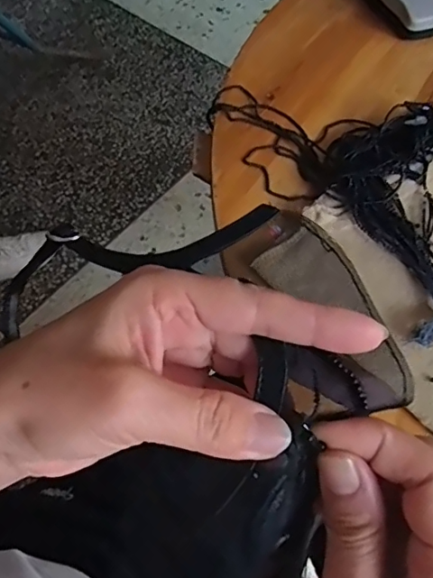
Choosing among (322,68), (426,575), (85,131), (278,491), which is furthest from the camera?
(85,131)

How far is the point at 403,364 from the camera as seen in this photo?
0.19 m

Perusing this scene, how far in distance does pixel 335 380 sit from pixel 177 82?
5.098ft

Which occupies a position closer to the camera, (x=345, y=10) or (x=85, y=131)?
(x=345, y=10)

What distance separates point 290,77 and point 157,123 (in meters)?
1.03

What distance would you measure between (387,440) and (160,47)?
1699mm

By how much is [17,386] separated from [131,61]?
5.355ft

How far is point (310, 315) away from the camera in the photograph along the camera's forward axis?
7.17 inches

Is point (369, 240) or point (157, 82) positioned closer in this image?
point (369, 240)

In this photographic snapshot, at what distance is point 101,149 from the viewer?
1.44 m

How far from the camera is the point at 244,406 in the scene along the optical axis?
18.3 cm

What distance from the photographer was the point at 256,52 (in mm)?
570

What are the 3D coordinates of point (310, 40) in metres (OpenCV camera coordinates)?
(0.108, -0.284, 0.583)

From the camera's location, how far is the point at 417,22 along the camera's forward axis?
0.56 meters

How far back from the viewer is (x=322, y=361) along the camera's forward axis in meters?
0.19

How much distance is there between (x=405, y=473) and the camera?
0.18m

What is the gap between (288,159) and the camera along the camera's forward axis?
493 mm

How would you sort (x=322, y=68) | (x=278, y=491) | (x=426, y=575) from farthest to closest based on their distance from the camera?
(x=322, y=68) > (x=278, y=491) > (x=426, y=575)

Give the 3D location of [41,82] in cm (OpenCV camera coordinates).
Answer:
(-53.5, -62.9, 156.0)

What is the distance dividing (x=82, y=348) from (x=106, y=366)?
14mm

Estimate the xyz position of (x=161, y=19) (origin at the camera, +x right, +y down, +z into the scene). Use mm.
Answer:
(-188, -912, 1721)

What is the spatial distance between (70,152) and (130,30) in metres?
0.54
